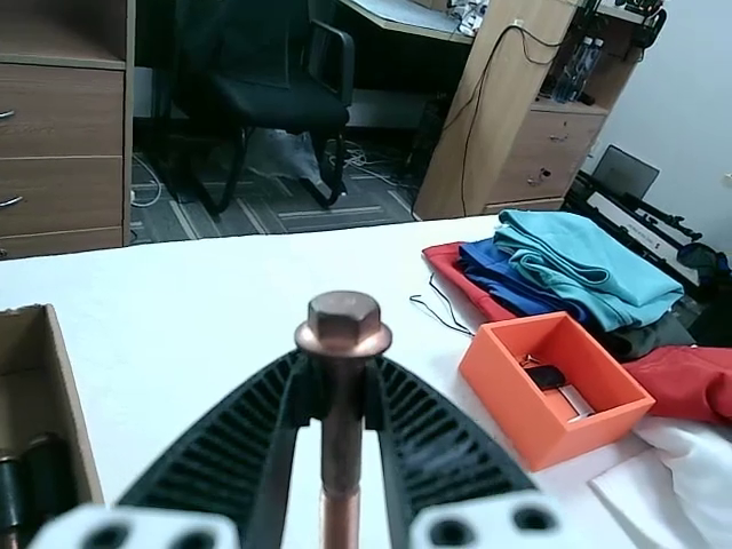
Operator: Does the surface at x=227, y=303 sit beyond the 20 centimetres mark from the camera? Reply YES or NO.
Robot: YES
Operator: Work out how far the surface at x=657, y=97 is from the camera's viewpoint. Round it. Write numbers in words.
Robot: two hundred forty-six centimetres
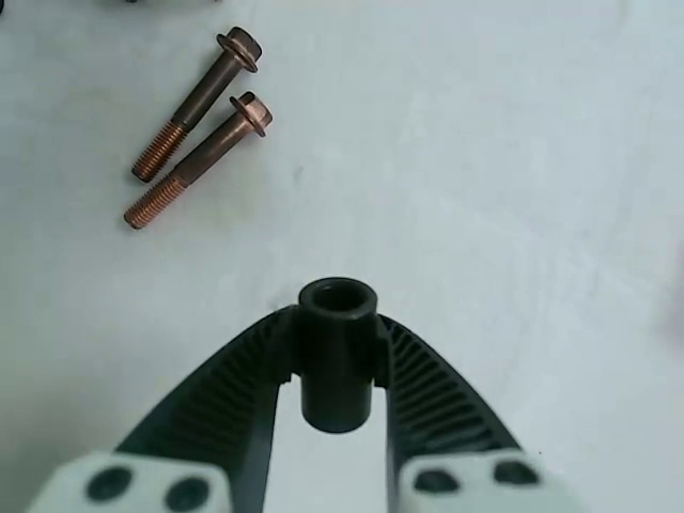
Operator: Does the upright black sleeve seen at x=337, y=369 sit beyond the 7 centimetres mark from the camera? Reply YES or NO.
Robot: YES
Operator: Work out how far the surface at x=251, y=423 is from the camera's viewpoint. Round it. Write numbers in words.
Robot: nine centimetres
